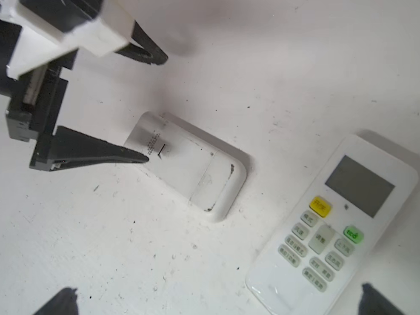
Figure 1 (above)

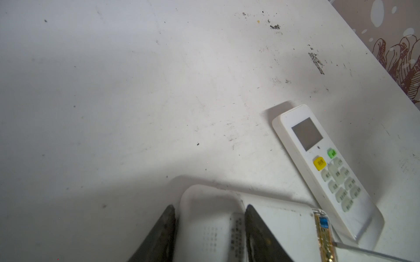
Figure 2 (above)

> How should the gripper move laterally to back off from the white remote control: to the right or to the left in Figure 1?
left
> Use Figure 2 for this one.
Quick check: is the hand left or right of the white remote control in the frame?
left
